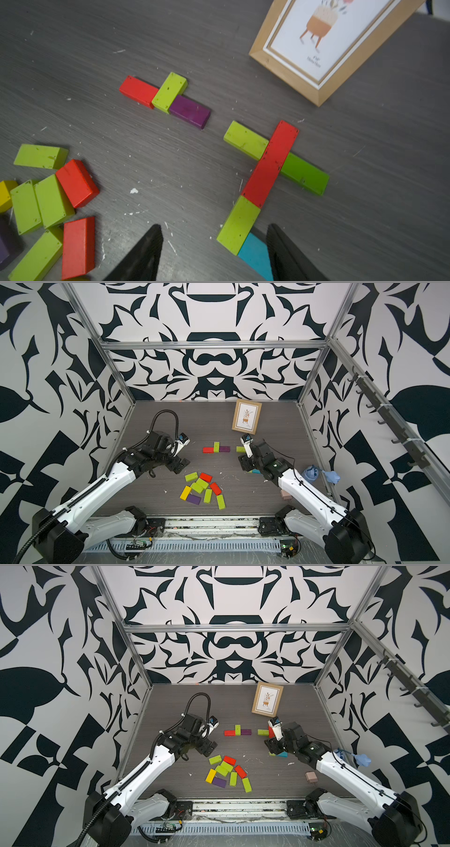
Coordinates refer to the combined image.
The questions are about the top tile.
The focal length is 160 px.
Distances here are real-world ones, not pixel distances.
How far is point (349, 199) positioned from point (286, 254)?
205mm

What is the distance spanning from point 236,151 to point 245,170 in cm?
2.9

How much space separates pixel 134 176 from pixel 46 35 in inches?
13.64

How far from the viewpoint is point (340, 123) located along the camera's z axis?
0.239 metres

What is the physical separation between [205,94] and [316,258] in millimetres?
264

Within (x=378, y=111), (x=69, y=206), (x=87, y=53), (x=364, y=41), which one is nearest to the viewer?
(x=364, y=41)

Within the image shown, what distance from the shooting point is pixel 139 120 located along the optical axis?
25.6 cm

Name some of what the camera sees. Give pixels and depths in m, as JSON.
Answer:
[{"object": "teal block", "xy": [254, 258], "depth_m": 0.187}]

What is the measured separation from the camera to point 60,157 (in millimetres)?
233

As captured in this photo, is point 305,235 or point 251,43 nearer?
point 305,235

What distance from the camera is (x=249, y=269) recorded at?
0.194 metres

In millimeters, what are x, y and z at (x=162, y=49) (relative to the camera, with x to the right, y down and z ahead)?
(-103, -163, 297)

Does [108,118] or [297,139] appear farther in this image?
[108,118]

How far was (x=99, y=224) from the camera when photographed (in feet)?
0.694

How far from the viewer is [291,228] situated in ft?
0.669

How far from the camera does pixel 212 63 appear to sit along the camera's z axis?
0.283 m

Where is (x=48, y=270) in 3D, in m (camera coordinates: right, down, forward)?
(-0.210, 0.150, 0.195)

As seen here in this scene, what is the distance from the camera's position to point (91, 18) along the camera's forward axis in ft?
1.073
